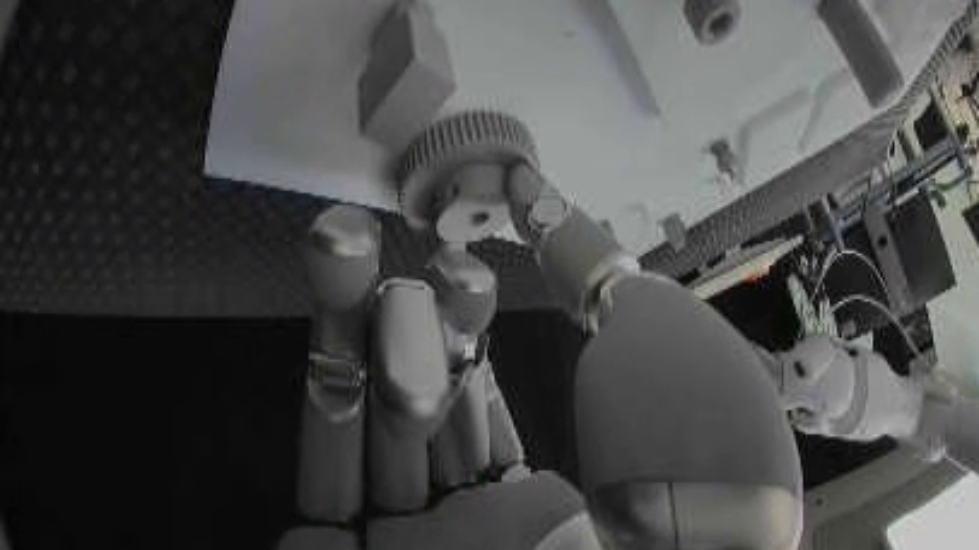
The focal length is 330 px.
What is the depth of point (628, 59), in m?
0.105
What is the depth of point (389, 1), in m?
0.063
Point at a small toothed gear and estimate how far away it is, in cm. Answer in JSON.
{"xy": [425, 174], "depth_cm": 10.9}
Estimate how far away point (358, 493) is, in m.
0.074
